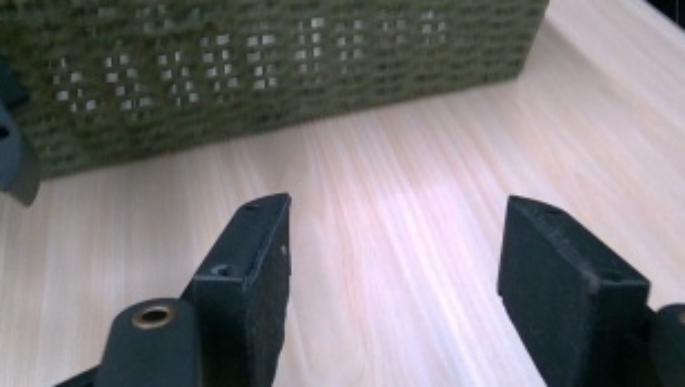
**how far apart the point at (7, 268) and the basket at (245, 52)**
17.5 centimeters

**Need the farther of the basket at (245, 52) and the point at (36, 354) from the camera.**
The basket at (245, 52)

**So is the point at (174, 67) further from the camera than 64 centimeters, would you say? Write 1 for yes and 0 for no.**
0

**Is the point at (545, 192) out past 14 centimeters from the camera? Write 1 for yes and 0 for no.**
1

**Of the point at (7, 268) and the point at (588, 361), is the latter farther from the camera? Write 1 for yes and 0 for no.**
0

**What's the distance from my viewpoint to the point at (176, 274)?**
25.9 centimeters

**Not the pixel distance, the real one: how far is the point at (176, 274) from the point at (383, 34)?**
18.3 centimeters

